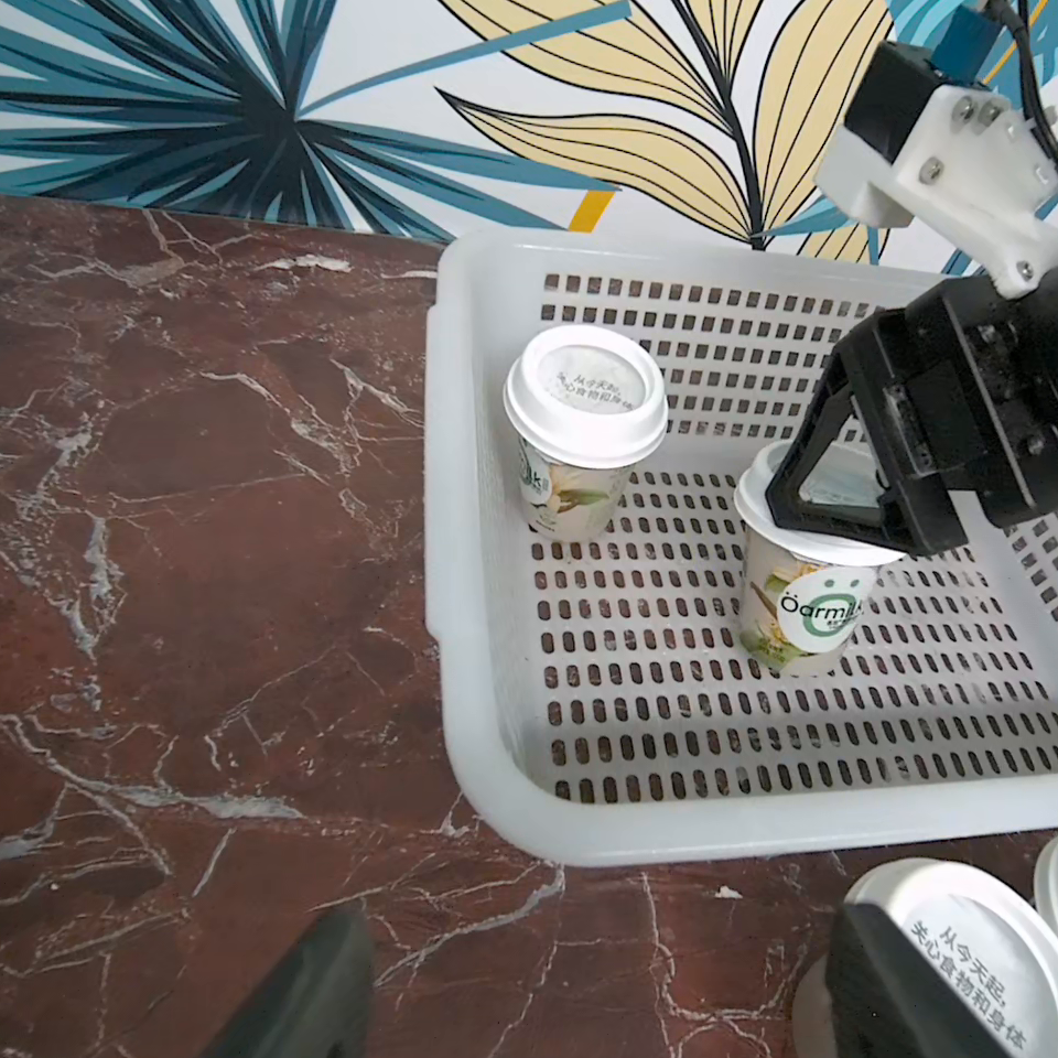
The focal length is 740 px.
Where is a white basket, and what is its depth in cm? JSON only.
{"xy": [1035, 694], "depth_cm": 36.8}
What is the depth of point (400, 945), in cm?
25.3
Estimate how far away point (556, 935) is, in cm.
26.4
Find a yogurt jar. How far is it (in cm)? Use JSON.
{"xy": [587, 382], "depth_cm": 33.2}
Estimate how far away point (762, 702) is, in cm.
33.7
